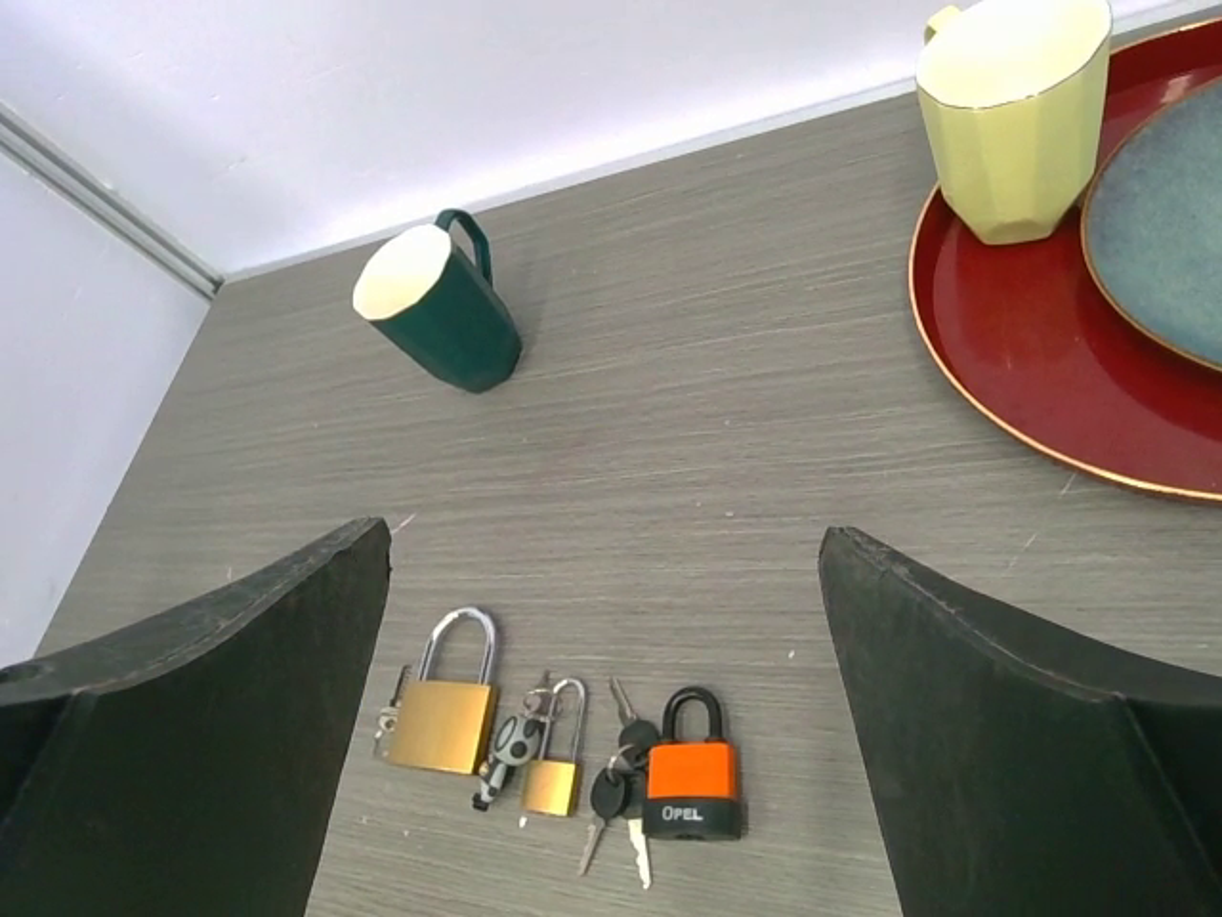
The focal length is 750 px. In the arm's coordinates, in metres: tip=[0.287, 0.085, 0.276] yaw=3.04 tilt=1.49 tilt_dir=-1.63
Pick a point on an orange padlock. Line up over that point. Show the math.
Orange padlock: pixel (694, 803)
Where the gripper would land: (861, 787)
Error right in the picture ≈ -0.073 m
Error up in the picture ≈ -0.004 m
Picture right, in the arm's axes = (cos(yaw), sin(yaw)) = (cos(3.04), sin(3.04)) = (-0.995, 0.101)
Picture up, in the arm's axes = (-sin(yaw), cos(yaw)) = (-0.101, -0.995)
Move = error right * picture right + error up * picture up = -0.073 * (-0.995, 0.101) + (-0.004) * (-0.101, -0.995) = (0.073, -0.003) m
New position = tip + move = (0.287, 0.085) + (0.073, -0.003) = (0.360, 0.082) m
Length of the move = sqrt(0.073^2 + (-0.003)^2) = 0.073 m
Lined up before moving (within 0.02 m)? 0.073 >= 0.02, so no
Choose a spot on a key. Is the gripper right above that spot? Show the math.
Key: pixel (608, 793)
Where the gripper would land: (861, 787)
Error right in the picture ≈ -0.125 m
Error up in the picture ≈ 0.006 m
Picture right, in the arm's axes = (cos(yaw), sin(yaw)) = (cos(3.04), sin(3.04)) = (-0.995, 0.101)
Picture up, in the arm's axes = (-sin(yaw), cos(yaw)) = (-0.101, -0.995)
Move = error right * picture right + error up * picture up = -0.125 * (-0.995, 0.101) + 0.006 * (-0.101, -0.995) = (0.124, -0.019) m
New position = tip + move = (0.287, 0.085) + (0.124, -0.019) = (0.411, 0.066) m
Length of the move = sqrt(0.124^2 + (-0.019)^2) = 0.125 m
Lined up (within 0.02 m)? 0.125 >= 0.02, so no
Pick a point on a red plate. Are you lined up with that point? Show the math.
Red plate: pixel (1024, 335)
Where the gripper would land: (861, 787)
Error right in the picture ≈ 0.130 m
Error up in the picture ≈ 0.214 m
Picture right, in the arm's axes = (cos(yaw), sin(yaw)) = (cos(3.04), sin(3.04)) = (-0.995, 0.101)
Picture up, in the arm's axes = (-sin(yaw), cos(yaw)) = (-0.101, -0.995)
Move = error right * picture right + error up * picture up = 0.130 * (-0.995, 0.101) + 0.214 * (-0.101, -0.995) = (-0.151, -0.200) m
New position = tip + move = (0.287, 0.085) + (-0.151, -0.200) = (0.136, -0.115) m
Length of the move = sqrt((-0.151)^2 + (-0.200)^2) = 0.251 m
Lined up (within 0.02 m)? 0.251 >= 0.02, so no
